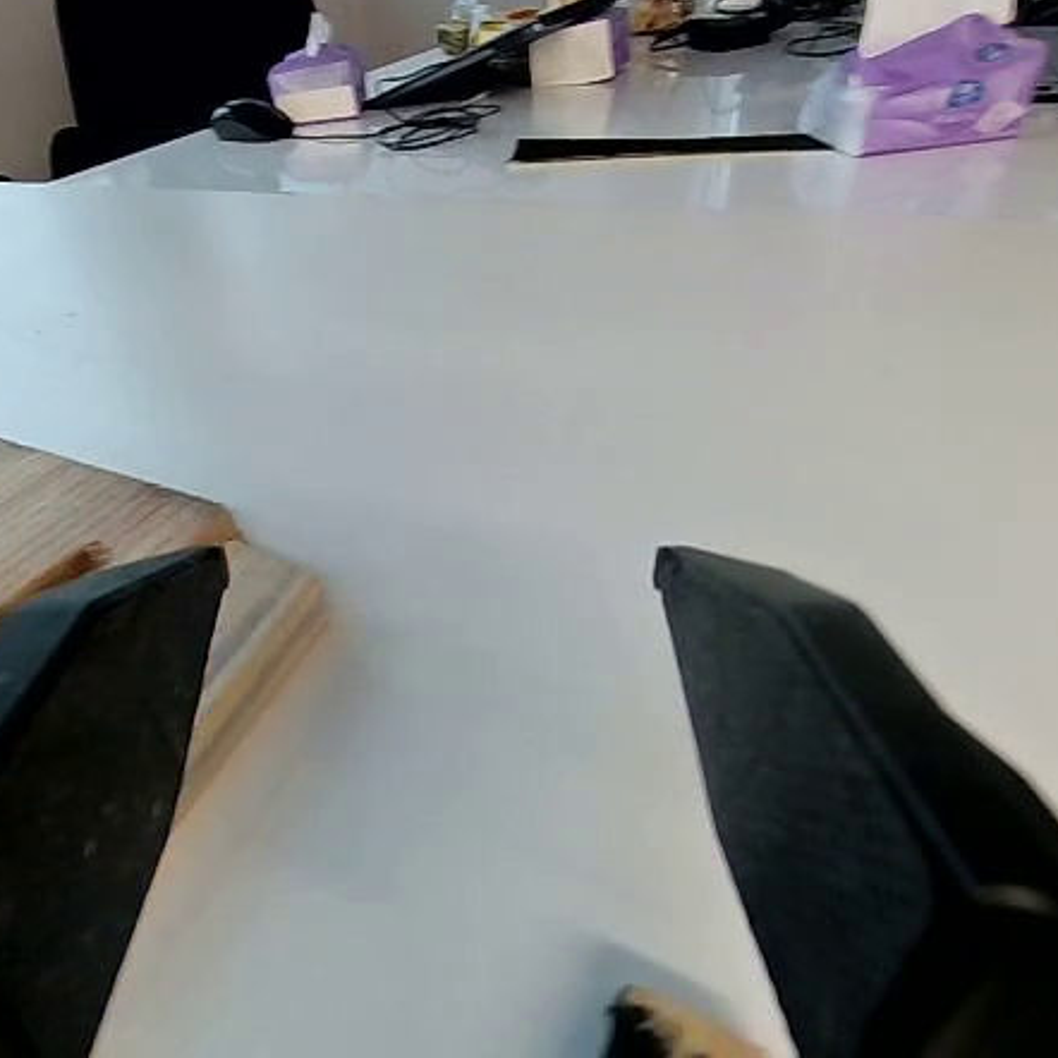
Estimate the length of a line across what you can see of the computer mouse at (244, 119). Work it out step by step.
Actual size: about 9.0 cm
Opposite edges: (211, 119), (290, 119)
Size in the image = 290 - 211 = 79 px
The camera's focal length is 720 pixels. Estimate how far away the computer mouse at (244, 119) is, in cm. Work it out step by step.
Distance from the camera = focal length * actual size / size in the image = 720 * 9.0 / 79 = 82.0 cm
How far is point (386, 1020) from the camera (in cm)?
13.1
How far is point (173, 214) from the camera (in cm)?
59.8
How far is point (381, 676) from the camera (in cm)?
19.5
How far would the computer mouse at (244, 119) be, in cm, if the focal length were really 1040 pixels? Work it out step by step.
Distance from the camera = focal length * actual size / size in the image = 1040 * 9.0 / 79 = 118.5 cm
